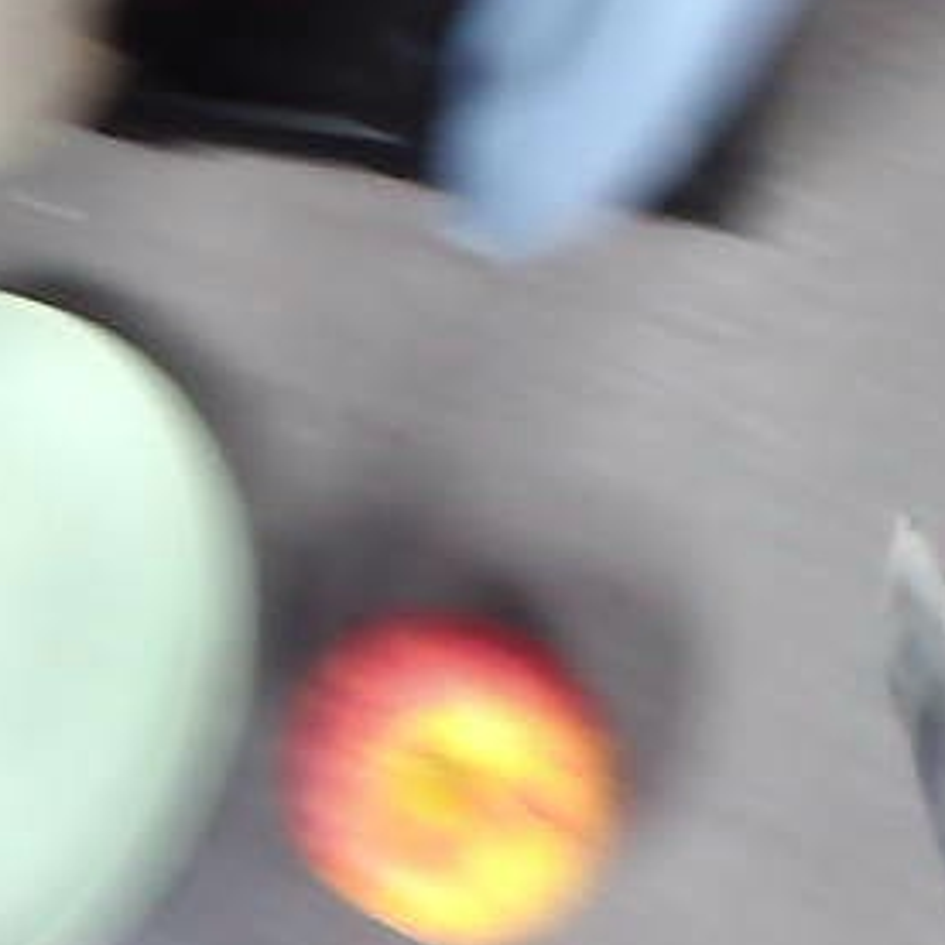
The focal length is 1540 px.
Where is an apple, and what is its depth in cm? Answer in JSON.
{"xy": [450, 754], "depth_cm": 33.0}
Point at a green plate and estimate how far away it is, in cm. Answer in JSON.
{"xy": [25, 491], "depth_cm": 43.9}
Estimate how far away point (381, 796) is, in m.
0.330
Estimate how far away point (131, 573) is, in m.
0.420
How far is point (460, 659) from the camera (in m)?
0.334
